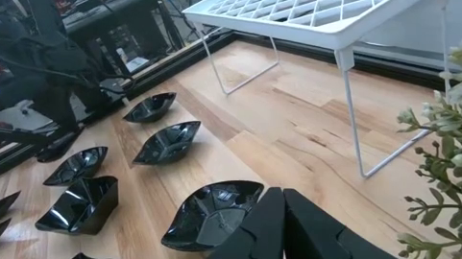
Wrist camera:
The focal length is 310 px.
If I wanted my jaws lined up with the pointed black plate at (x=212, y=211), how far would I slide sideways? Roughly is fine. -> 5 cm to the left
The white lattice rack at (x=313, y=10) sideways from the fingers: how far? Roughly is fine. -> 5 cm to the right
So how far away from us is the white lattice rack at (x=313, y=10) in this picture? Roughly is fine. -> 29 cm
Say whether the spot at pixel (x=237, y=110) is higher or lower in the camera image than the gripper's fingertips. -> higher
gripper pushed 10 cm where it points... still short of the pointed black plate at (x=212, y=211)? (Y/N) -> Y
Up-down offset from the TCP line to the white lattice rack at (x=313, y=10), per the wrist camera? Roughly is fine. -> 7 cm up
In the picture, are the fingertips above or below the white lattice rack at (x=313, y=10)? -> below
